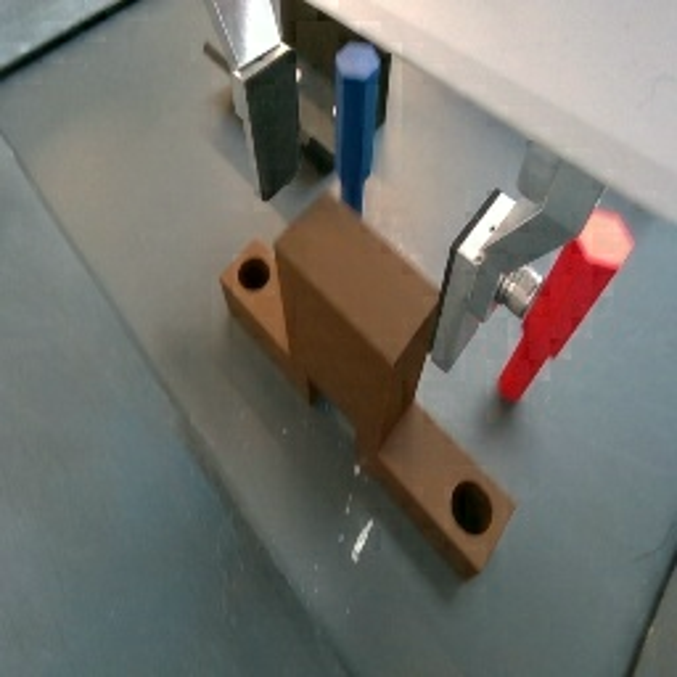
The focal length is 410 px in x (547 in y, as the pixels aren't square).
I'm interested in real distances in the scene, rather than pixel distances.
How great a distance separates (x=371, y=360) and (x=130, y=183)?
9.91 inches

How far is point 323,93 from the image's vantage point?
1.128 feet

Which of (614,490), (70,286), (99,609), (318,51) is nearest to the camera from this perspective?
(99,609)

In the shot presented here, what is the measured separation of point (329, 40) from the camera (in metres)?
0.33

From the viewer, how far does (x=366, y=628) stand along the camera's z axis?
0.20 meters

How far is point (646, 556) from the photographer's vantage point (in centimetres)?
20.9

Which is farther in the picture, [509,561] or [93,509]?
[509,561]

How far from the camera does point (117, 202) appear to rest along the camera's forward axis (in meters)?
0.31

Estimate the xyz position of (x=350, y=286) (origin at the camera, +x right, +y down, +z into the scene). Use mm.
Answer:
(7, -14, 152)

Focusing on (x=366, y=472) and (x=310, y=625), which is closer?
(x=310, y=625)

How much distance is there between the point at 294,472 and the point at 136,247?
168 millimetres

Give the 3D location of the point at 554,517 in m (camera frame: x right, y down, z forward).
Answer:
(0.118, 0.071, 0.217)

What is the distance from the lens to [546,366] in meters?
0.25

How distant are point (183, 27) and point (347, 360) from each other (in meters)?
0.36

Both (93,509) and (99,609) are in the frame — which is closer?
(99,609)

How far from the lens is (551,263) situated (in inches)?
11.10

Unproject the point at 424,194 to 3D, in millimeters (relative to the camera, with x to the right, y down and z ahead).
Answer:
(70, -80, 307)

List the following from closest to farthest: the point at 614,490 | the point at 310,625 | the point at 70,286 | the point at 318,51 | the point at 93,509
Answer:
the point at 93,509 < the point at 310,625 < the point at 614,490 < the point at 70,286 < the point at 318,51

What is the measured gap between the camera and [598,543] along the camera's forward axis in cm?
21.1

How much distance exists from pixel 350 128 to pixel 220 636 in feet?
0.62

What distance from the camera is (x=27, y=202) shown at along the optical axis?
28.4 centimetres

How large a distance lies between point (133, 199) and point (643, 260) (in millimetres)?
367

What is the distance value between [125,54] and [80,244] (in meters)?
0.17
